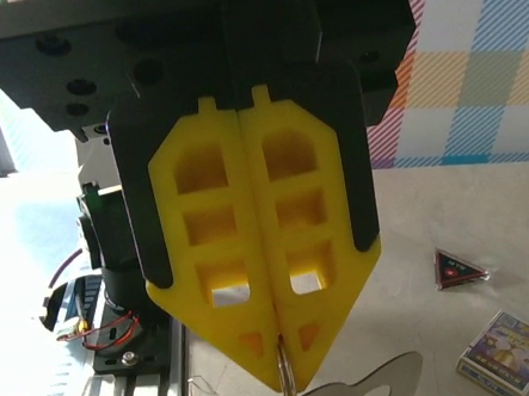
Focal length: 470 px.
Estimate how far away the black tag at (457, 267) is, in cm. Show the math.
Physical size ≈ 4.8 cm
Edge pixels: (436, 269), (477, 267)
Size in the image = √((477 − 436)² + (269 − 267)²) = 41 px
Depth = focal length × physical size / size in the image = 470 × 4.8 / 41 = 55.0 cm
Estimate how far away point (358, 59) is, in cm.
12.5
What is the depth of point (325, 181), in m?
0.096
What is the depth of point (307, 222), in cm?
10.2
